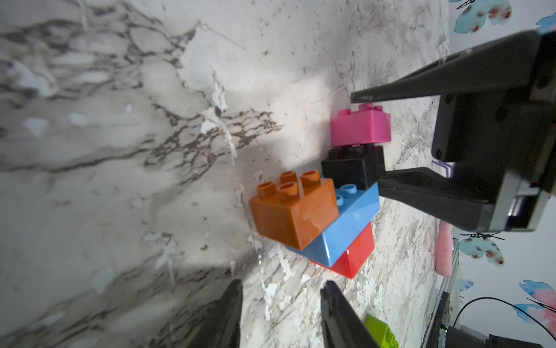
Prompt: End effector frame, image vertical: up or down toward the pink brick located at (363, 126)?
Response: Up.

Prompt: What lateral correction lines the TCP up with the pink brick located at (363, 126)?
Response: Right: 5.2 cm.

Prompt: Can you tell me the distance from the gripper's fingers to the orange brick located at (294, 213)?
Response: Approx. 4.5 cm.

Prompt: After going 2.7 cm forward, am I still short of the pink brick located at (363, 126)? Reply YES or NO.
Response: YES.

